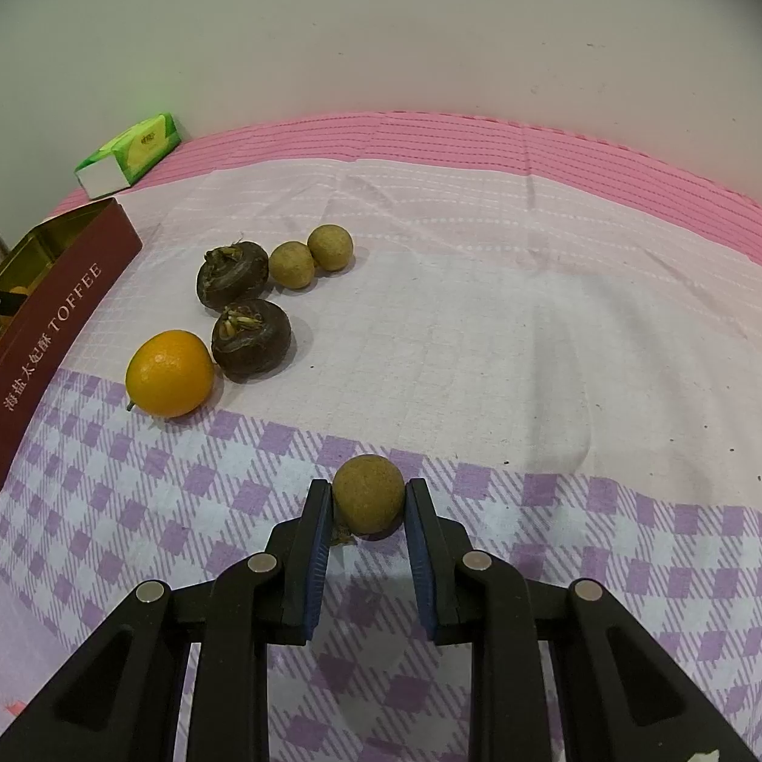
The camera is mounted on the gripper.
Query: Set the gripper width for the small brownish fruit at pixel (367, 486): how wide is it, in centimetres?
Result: ~2.2 centimetres
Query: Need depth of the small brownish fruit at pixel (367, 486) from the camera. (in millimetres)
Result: ~109 millimetres
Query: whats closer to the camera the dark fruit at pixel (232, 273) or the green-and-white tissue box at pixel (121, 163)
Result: the dark fruit
